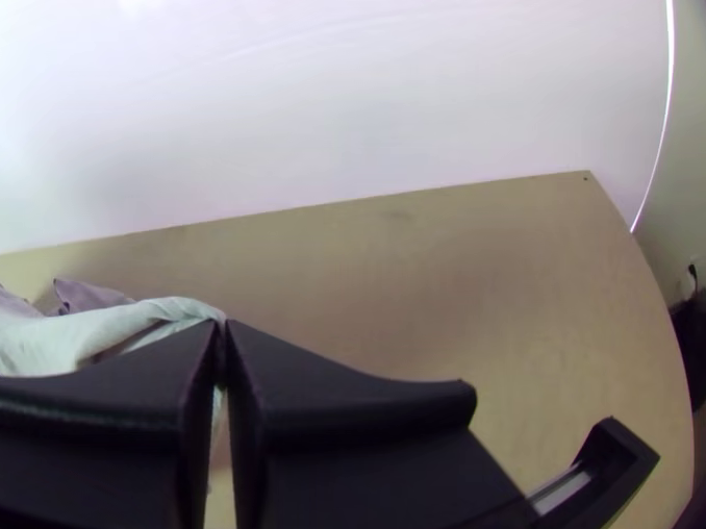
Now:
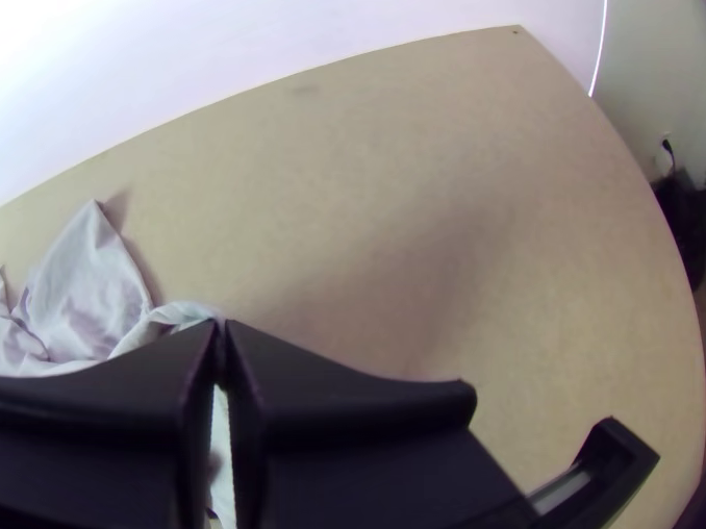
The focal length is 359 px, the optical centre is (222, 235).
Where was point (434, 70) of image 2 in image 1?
[513, 213]
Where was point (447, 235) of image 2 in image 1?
[507, 379]
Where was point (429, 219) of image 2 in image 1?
[495, 362]
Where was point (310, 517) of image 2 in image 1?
on the gripper
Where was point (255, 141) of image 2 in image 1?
[345, 258]
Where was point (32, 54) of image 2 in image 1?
[131, 110]
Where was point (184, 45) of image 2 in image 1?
[289, 144]
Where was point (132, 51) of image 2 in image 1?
[236, 137]
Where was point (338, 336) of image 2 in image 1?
hidden
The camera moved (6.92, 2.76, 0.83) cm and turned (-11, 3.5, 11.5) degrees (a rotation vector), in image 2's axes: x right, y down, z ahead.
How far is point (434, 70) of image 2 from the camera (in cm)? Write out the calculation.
Same point in image 1: (513, 213)
Lens distortion: too large to triangulate
Depth ≈ 29.8 cm
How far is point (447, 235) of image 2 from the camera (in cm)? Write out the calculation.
Same point in image 1: (507, 379)
Lens distortion: too large to triangulate
Depth ≈ 22.2 cm
